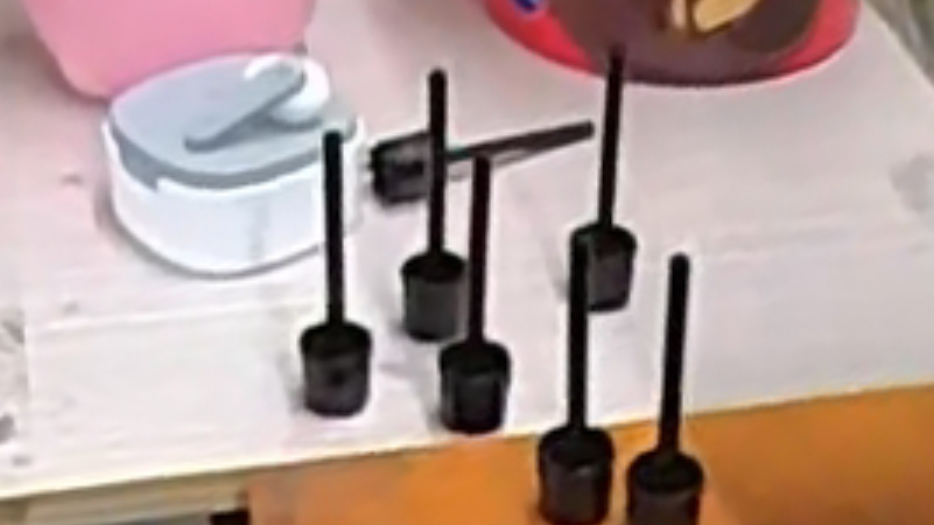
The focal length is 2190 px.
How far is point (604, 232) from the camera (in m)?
0.476
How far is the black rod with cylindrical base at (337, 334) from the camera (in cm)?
44.8
